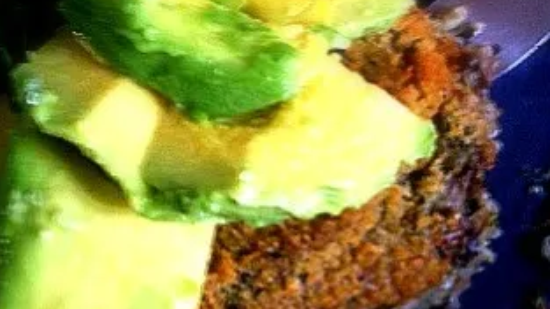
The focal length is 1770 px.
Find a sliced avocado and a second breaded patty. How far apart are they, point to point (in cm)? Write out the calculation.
Sliced avocado: pixel (229, 157), depth ≈ 28.4 cm
Second breaded patty: pixel (376, 232), depth ≈ 31.0 cm
Gap across the image ≈ 3.1 cm
Depth gap = 31.0 - 28.4 = 2.6 cm
Straight-line distance = √(gap across the image² + depth gap²) = √(3.1² + 2.6²) = 4.0 cm
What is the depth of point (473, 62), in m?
0.313
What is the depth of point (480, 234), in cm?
31.6
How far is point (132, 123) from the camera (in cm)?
28.9
